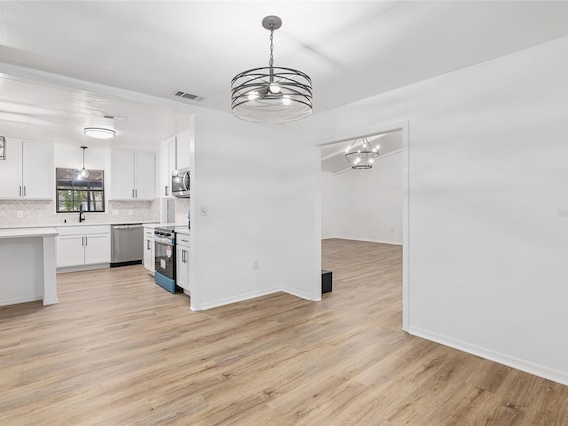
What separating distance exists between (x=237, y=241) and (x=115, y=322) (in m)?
1.70

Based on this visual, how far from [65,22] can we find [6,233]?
3.02 m

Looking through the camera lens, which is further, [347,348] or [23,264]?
[23,264]

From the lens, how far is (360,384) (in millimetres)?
2257

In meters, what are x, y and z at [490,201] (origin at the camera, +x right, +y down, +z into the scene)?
(1.74, -0.10, 2.66)

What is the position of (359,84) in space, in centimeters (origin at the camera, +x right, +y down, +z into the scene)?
(77, -132, 318)

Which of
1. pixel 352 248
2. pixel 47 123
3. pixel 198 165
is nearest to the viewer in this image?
pixel 198 165

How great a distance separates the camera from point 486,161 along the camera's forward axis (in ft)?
8.79

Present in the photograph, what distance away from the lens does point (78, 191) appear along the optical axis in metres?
6.35

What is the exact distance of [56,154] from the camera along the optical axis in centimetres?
598

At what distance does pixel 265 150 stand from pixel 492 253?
2.98 m

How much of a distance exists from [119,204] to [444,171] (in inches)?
256

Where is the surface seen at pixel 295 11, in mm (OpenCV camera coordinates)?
(70, -1284, 1954)

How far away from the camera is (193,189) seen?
373 centimetres

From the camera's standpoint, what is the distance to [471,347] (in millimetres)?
2781

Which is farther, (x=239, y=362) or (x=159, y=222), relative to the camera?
(x=159, y=222)

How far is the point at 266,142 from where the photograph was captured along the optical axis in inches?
175

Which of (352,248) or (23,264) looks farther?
(352,248)

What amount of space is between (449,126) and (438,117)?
145 mm

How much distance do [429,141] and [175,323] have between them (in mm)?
3252

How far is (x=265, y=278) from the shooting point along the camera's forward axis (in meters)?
4.45

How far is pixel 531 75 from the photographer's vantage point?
247cm

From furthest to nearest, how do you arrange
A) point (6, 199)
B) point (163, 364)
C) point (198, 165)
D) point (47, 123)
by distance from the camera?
point (6, 199) > point (47, 123) > point (198, 165) > point (163, 364)
